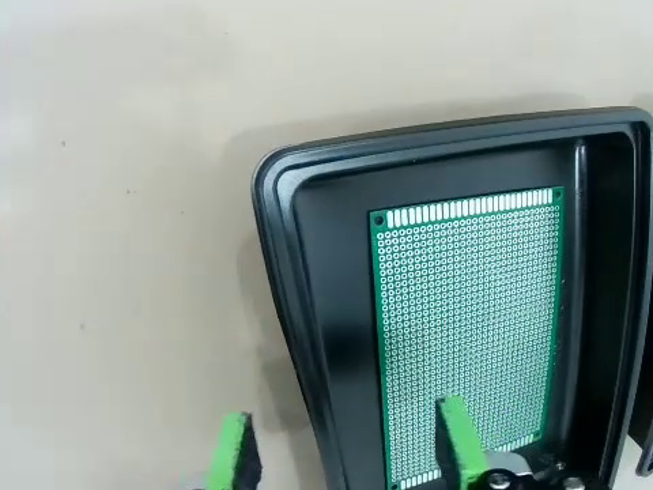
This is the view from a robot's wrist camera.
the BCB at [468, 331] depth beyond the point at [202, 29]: 5 cm.
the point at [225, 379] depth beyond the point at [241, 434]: 3 cm.
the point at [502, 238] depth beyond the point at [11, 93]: 5 cm.
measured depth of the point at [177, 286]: 14 cm.
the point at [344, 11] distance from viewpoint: 14 cm.
